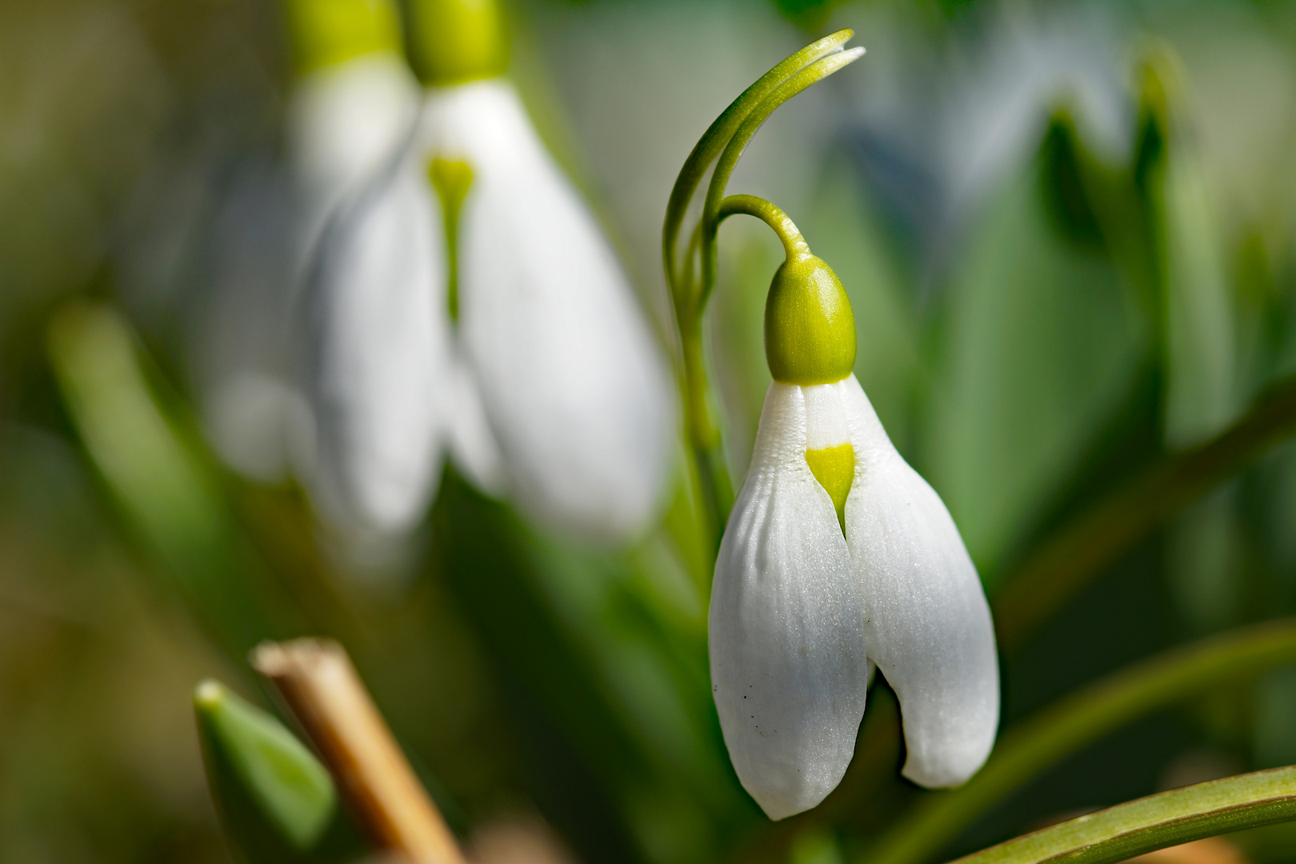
Checking: how far is the green seed pod at (808, 324) from the white flower with green mark at (840, 574)?
Answer: I get 1.2 cm.
For the spot at (421, 144) and the spot at (881, 624), how much farther from the camera is the first?
Answer: The spot at (421, 144) is farther by 3.5 cm.
Measure the straight-line distance from the spot at (403, 387) to the spot at (423, 45).
Answer: About 2.5 cm.
nearer the camera? the white flower with green mark at (840, 574) or the spot at (403, 387)
Answer: Going with the white flower with green mark at (840, 574).
farther from camera: the green seed pod at (808, 324) or the spot at (423, 45)?
Answer: The more distant is the spot at (423, 45).
